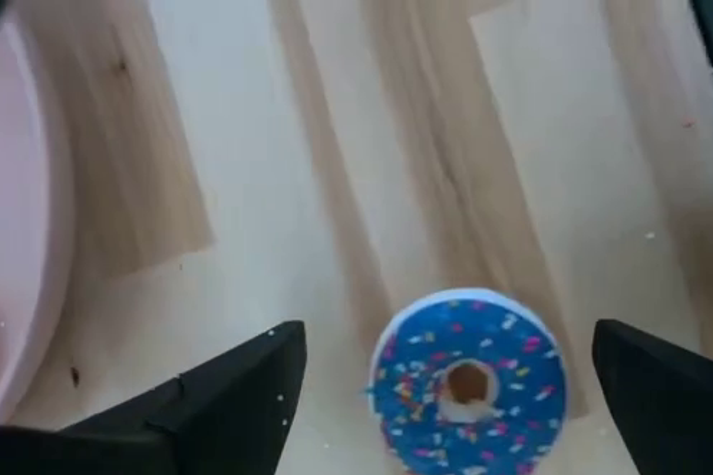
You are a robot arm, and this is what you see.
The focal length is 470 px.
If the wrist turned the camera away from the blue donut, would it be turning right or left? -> left
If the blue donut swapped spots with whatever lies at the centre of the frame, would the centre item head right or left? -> right
